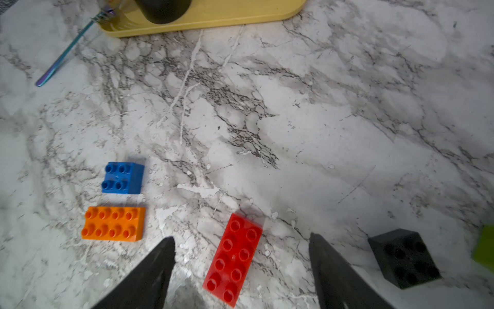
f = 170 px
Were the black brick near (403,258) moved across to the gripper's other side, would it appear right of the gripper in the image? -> No.
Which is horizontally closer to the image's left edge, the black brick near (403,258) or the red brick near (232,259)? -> The red brick.
